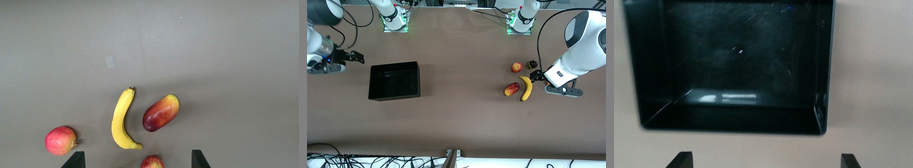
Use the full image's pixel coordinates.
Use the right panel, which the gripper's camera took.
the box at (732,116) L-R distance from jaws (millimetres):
left by 85
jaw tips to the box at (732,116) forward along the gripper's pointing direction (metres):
0.30
